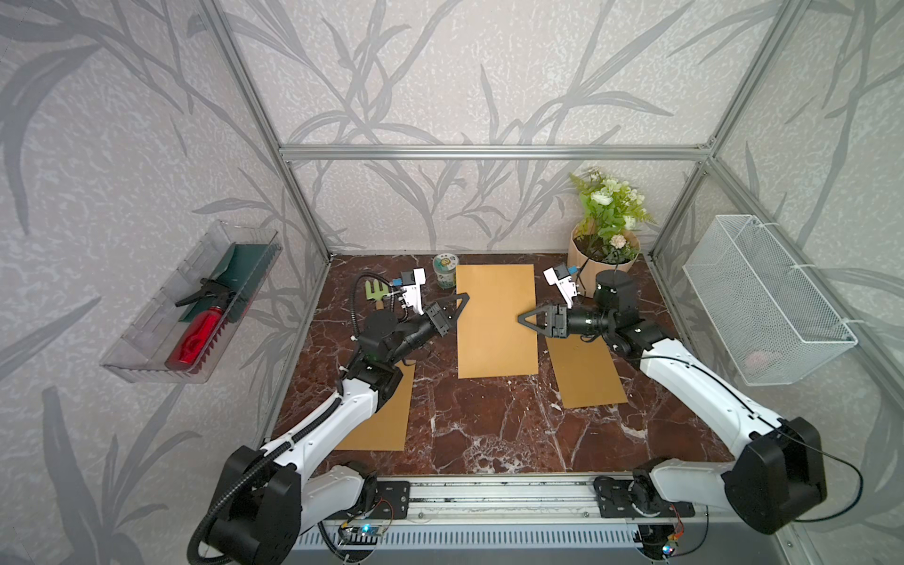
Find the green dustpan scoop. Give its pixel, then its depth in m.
(241, 267), 0.767 m
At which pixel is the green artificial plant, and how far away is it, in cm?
(612, 212), 92.6 cm
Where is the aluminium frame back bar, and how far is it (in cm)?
(501, 151), 97.0 cm
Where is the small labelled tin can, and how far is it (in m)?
(445, 264), 1.086 m
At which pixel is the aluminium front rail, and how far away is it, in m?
(555, 498), 0.764 m
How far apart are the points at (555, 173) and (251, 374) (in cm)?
99.9
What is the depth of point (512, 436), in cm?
84.1
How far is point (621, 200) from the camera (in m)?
0.931
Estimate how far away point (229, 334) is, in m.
0.642
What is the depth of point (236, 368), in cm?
83.2
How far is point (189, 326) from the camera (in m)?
0.609
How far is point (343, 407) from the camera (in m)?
0.526
